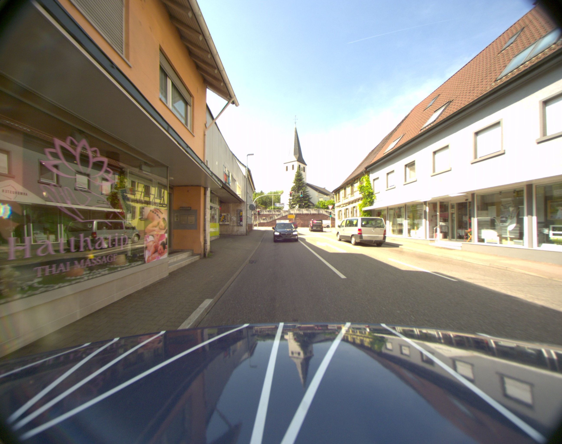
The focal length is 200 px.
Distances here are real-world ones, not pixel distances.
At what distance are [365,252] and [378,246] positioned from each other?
1.62 metres

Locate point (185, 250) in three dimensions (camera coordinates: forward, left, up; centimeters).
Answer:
(682, 333, -91)

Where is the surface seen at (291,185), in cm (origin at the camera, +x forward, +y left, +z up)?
(7033, -346, 1386)

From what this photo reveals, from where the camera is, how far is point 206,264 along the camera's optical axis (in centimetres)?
712

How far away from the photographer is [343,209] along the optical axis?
27.6 metres

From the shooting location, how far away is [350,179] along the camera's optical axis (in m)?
26.4

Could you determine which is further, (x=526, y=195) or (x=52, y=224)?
(x=526, y=195)

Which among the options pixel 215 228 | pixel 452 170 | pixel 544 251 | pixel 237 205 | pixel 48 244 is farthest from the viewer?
pixel 237 205

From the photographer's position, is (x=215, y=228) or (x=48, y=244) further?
(x=215, y=228)

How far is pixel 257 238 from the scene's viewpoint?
1766 cm

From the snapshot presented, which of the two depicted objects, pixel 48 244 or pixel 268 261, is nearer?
pixel 48 244

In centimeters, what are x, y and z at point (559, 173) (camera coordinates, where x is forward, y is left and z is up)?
(651, -916, 167)

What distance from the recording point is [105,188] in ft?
14.8

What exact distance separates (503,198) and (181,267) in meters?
13.7

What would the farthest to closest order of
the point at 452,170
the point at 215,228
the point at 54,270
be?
the point at 215,228
the point at 452,170
the point at 54,270

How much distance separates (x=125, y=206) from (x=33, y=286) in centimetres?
377

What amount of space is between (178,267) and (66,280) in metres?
3.25

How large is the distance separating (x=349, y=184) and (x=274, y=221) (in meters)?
33.4

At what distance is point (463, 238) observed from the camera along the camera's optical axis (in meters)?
11.6

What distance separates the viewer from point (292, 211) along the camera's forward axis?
56.4m

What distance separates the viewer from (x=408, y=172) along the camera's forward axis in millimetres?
14115

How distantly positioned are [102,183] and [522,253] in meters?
13.7

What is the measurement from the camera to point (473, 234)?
31.1 ft
